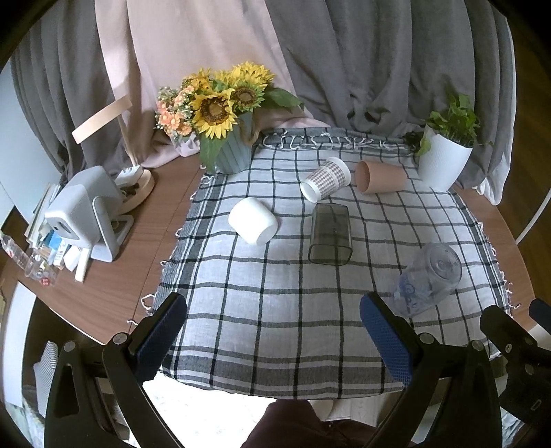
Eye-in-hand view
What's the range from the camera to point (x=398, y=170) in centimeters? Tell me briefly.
The depth is 39.5 centimeters.
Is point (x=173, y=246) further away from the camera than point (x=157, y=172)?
Nope.
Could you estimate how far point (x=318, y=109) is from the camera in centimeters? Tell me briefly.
The camera is 55.8 centimeters from point (x=318, y=109).
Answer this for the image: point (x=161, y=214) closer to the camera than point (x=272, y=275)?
Nope.
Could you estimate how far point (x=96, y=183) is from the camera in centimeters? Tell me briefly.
I'd say 31.4 centimeters.
